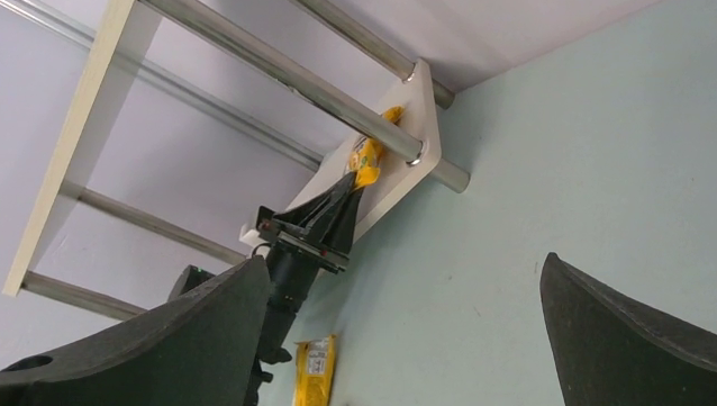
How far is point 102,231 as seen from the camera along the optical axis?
864 mm

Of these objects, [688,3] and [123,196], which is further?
[123,196]

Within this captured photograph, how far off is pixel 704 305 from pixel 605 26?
0.951ft

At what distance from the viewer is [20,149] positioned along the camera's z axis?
82.8 centimetres

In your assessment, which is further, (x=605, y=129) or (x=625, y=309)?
(x=605, y=129)

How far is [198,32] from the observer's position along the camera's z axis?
40.4cm

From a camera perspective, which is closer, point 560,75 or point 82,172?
point 560,75

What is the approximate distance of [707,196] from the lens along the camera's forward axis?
0.904 feet

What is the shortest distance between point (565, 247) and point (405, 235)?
241 mm

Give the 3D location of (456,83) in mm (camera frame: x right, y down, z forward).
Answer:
(126, -151, 610)

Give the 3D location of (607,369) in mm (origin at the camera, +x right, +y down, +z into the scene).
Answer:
(51, 34, 94)

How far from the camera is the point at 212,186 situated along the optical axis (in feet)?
3.123

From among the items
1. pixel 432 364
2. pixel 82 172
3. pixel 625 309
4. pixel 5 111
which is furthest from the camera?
pixel 5 111

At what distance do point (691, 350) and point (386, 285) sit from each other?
492 millimetres

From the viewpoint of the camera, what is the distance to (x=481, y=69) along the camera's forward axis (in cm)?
56.5

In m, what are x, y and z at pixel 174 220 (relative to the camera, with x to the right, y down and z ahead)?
(-0.331, 0.033, 0.915)

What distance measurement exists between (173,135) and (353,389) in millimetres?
623

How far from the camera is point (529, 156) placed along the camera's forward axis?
0.440 meters

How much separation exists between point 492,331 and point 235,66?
625 mm

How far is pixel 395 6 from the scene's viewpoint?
0.534m

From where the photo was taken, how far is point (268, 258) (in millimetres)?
509

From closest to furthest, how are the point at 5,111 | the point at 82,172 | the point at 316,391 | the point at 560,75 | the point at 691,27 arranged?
the point at 691,27, the point at 560,75, the point at 316,391, the point at 82,172, the point at 5,111

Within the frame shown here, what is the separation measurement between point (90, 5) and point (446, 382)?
793mm
